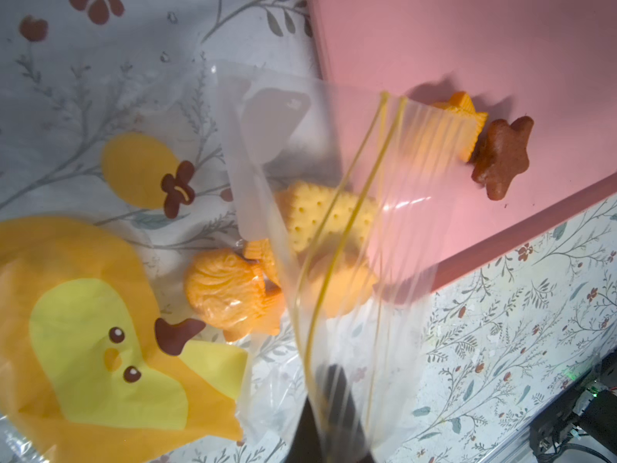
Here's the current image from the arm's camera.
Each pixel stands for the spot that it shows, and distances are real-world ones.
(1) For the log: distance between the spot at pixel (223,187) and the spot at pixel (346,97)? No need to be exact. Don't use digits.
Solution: Seventy-five millimetres.
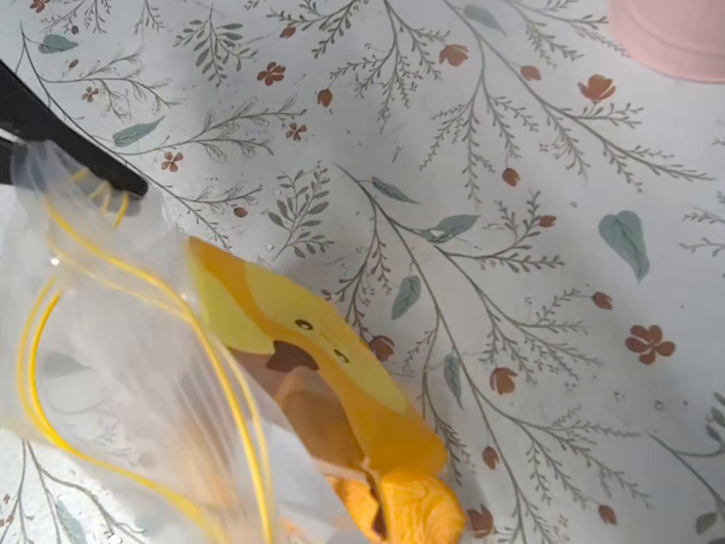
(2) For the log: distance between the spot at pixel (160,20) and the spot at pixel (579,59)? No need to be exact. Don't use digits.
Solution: Two hundred fifty-nine millimetres.
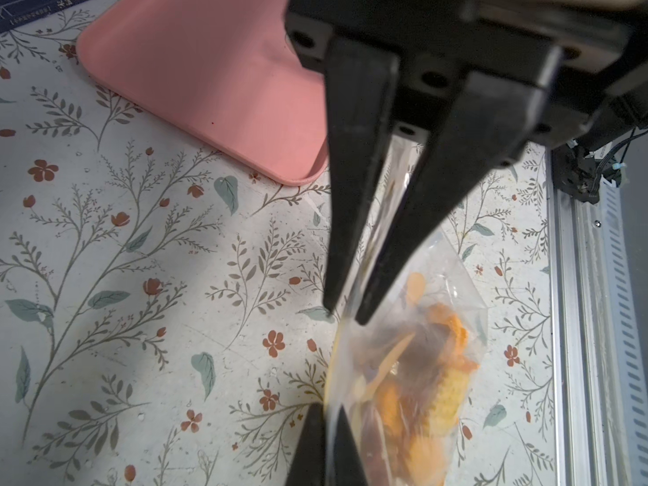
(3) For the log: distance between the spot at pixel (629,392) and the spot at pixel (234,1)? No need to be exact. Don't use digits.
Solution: Five hundred seventy millimetres.
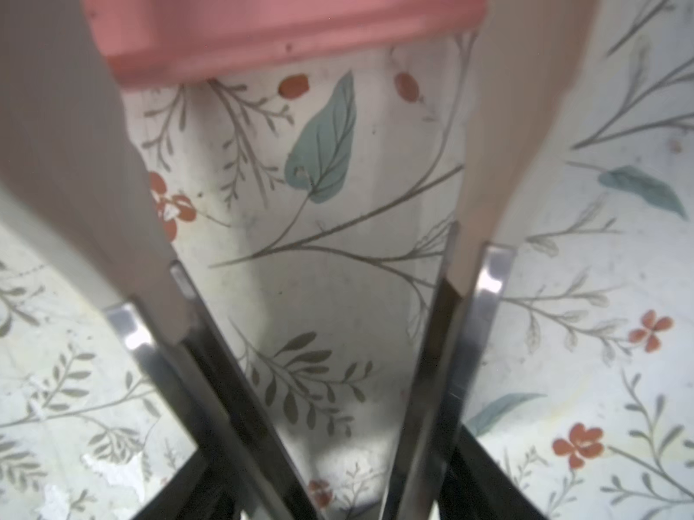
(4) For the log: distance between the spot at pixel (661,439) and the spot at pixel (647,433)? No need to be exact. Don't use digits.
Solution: Seven millimetres.
